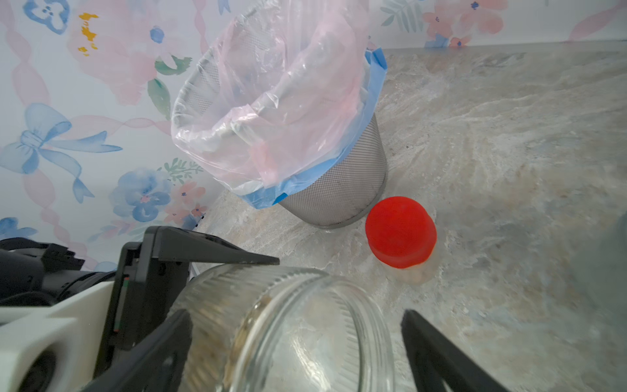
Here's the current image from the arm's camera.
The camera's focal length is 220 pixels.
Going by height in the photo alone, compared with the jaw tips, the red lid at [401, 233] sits higher.
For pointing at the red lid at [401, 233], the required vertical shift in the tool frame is down.
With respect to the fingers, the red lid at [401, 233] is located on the right.
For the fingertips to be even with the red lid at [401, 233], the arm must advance 5.1 inches.
